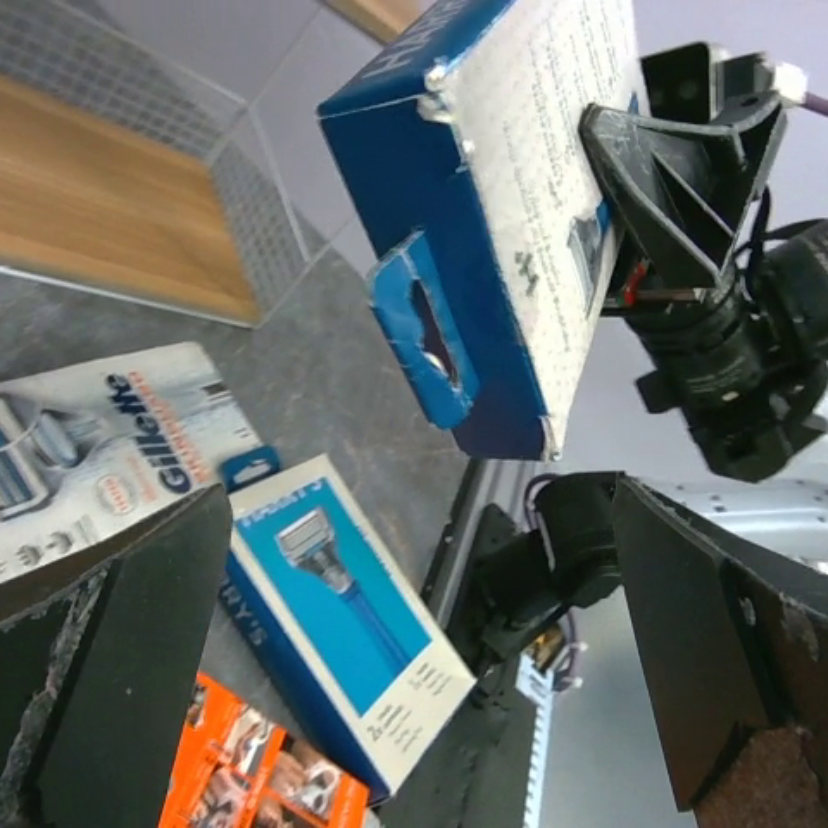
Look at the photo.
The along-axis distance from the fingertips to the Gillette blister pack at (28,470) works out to 11.1 centimetres.
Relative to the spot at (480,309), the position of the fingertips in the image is lower.
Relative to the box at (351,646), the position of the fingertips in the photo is higher.
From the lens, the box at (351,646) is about 40.1 centimetres away.
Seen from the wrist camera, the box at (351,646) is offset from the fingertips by 4.4 centimetres to the left.
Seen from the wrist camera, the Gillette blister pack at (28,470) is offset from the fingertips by 19.6 centimetres to the left.
